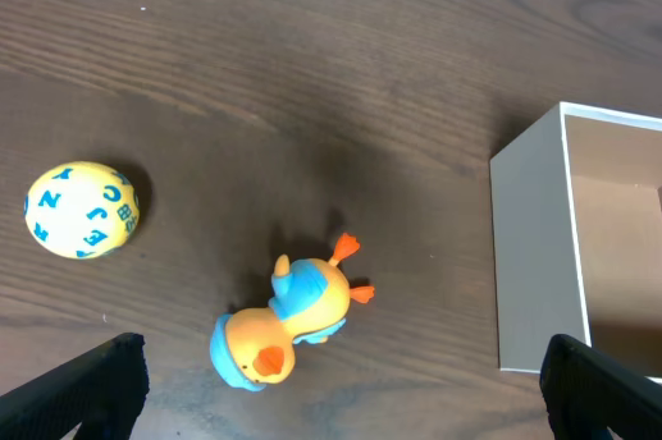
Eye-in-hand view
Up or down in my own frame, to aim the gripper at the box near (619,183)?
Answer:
down
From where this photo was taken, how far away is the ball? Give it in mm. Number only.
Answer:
253
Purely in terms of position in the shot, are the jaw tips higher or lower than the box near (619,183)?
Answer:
lower
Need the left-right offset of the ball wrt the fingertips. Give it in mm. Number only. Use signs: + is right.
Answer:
-158
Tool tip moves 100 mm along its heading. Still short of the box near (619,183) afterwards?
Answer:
yes
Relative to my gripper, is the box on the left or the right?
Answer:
right
